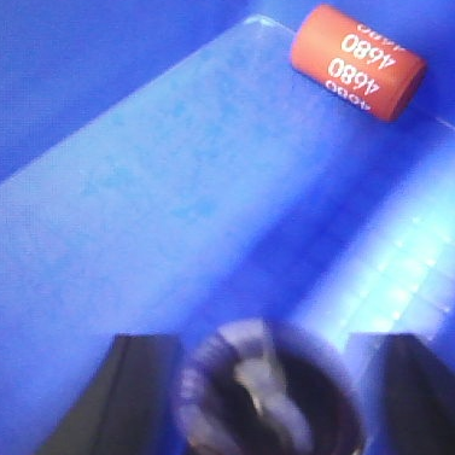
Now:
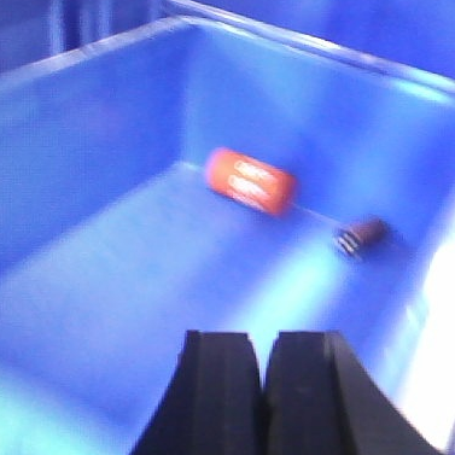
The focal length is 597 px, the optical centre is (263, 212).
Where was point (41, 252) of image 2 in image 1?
[28, 168]
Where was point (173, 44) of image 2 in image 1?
out of view
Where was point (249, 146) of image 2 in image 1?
[363, 5]
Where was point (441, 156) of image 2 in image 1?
out of view
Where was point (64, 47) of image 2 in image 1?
out of view
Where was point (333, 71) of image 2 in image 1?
out of view
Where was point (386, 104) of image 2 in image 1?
out of view
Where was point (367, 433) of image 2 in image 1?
on the gripper
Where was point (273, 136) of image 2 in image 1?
out of view
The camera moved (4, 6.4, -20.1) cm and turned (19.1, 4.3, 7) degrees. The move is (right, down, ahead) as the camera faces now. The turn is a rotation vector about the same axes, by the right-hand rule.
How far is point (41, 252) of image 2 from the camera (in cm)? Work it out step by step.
Same point in image 1: (28, 168)
Lens distortion: small
Corrected for the turn = (28, 168) rotated by (-19.1, -4.3, -7) degrees = (-28, 407)
Parallax in y = 407 - 252 = 155 px
Pixels from centre = 407 - 212 = 195 px
Depth = (focal length × move down - pixels from centre × move ahead) / parallax = (597 × 6.4 - 195 × (-20.1)) / 155 = (3820.8 - (-3919.5)) / 155 = 7740.3 / 155 = 49.9 cm
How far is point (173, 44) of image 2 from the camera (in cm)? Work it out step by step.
Same point in image 1: out of view, so can't triangulate
Depth ≈ 54.3 cm
